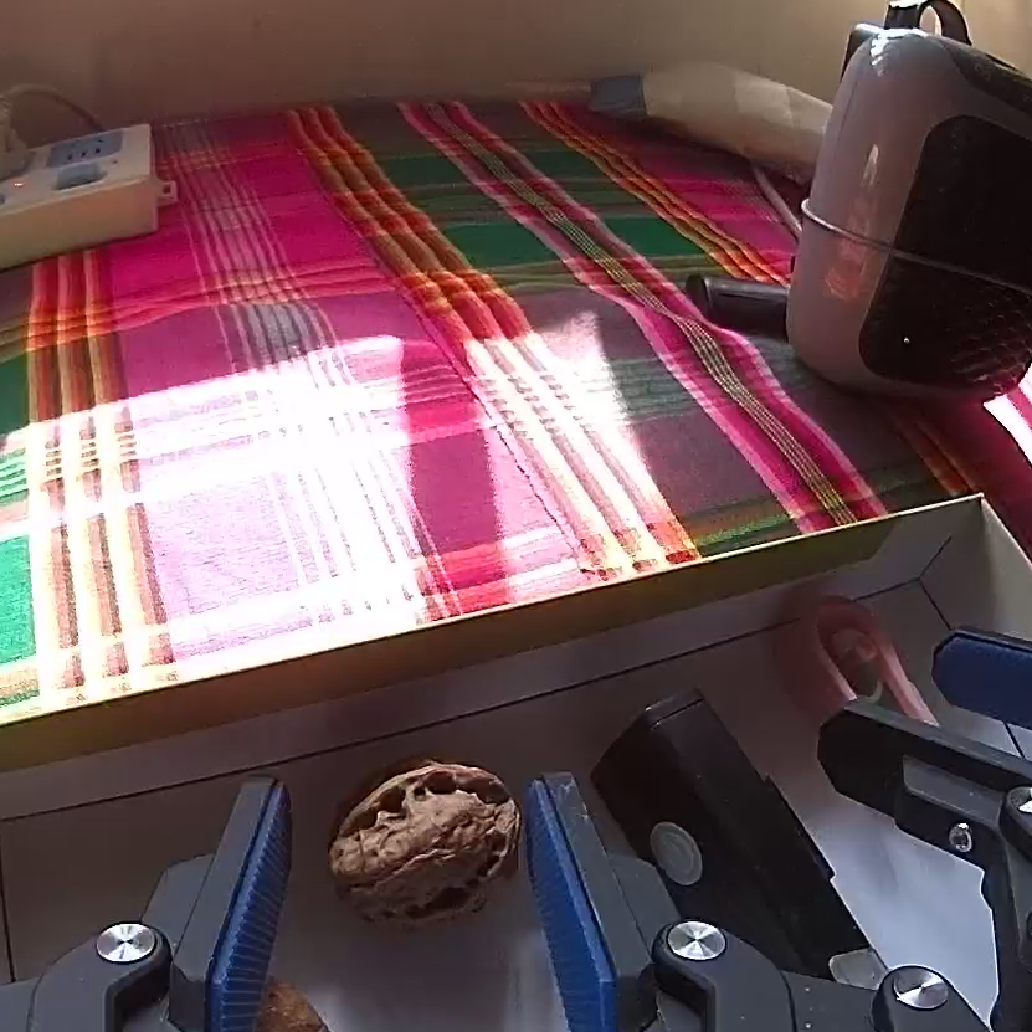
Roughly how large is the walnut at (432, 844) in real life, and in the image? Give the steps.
True size ≈ 2.9 cm
Opposite edges: (336, 832), (514, 855)
Size in pixels = √((514 − 336)² + (855 − 832)²) = 179 px
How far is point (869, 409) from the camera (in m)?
0.230
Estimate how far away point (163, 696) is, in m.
0.116
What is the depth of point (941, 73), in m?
0.138
